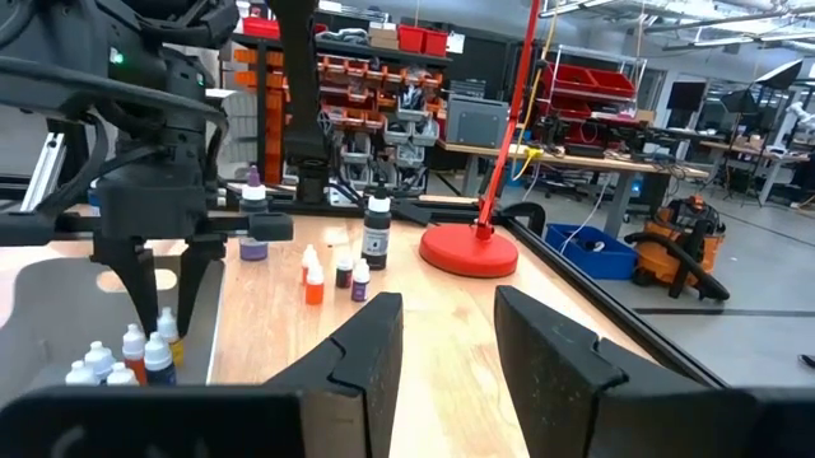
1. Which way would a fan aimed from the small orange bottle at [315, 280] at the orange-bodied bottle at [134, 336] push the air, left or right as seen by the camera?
left
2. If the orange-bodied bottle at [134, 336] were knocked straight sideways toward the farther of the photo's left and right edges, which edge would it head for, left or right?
right
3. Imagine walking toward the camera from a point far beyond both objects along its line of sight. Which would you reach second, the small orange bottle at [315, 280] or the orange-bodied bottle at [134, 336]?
the orange-bodied bottle
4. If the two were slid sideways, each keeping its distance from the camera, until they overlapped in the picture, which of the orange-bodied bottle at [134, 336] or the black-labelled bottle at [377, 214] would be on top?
the orange-bodied bottle
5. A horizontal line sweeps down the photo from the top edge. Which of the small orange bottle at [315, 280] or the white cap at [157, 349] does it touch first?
the small orange bottle
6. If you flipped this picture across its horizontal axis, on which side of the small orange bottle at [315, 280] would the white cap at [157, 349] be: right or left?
left
